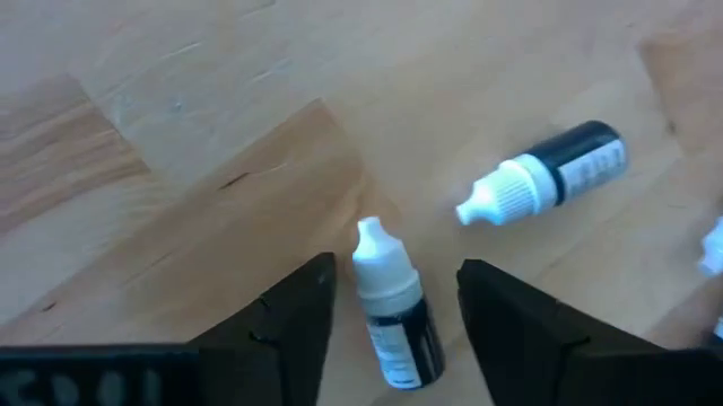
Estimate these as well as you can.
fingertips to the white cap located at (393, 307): 0.5 inches.
